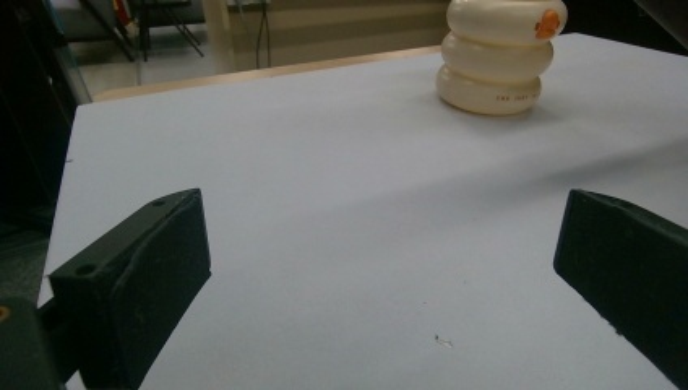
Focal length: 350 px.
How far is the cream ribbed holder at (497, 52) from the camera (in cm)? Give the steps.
Physical size ≈ 9.9 cm
Opposite edges: (442, 44), (551, 61)
Size in the image = √((551 - 442)² + (61 - 44)²) = 110 px
Distance = focal length × physical size / size in the image = 350 × 9.9 / 110 = 31.5 cm
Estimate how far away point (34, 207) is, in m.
1.217
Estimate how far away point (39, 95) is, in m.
1.152
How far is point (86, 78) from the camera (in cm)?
256.3
